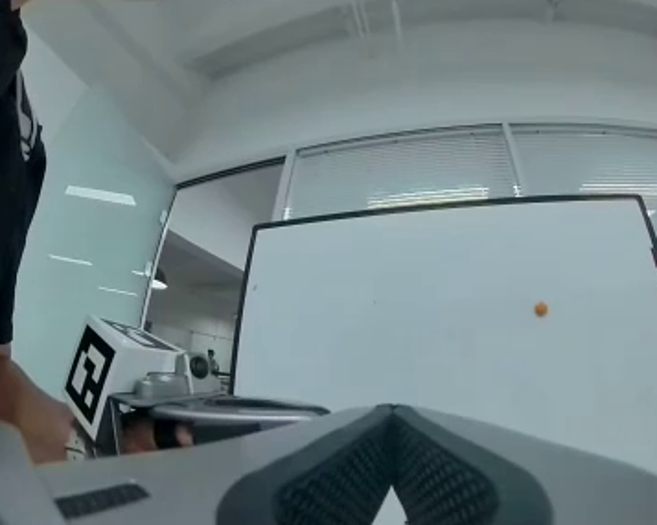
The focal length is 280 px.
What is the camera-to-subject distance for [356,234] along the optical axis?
2.575 ft

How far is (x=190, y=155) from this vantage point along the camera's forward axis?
1895mm

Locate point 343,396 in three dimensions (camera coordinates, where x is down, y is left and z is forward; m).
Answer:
(0.329, -0.027, 0.642)

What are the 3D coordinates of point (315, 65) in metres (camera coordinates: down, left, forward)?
(-1.414, 0.147, 1.799)

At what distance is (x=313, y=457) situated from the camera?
2.79 inches

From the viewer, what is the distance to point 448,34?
1497 millimetres

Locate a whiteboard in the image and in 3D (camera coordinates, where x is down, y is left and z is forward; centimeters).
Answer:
[426, 334], at (17.2, -22.7, 61.5)

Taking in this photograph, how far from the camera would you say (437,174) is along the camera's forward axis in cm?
117.1

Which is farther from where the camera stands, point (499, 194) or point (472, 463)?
point (499, 194)

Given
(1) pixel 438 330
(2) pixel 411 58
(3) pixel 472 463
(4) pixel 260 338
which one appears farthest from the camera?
(2) pixel 411 58

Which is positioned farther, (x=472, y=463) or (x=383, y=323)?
(x=383, y=323)

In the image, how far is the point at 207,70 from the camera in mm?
2132

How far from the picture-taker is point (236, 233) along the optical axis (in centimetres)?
274.0

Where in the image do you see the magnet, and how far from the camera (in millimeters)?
[540, 308], 519 millimeters

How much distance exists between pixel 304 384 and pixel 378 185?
0.932m

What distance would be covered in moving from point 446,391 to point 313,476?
1.963 feet

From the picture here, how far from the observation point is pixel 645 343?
1.228 feet

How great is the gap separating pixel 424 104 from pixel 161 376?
5.210 ft

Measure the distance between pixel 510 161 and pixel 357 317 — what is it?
3.359 ft
